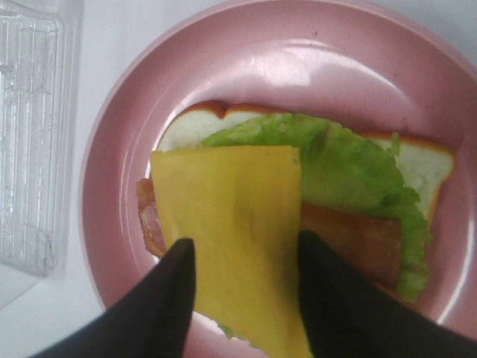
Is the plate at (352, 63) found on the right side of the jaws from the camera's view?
Yep.
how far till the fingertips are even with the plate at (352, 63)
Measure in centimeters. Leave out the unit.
6.9
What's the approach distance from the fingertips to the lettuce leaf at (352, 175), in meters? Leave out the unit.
0.040
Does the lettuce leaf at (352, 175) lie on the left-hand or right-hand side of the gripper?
right
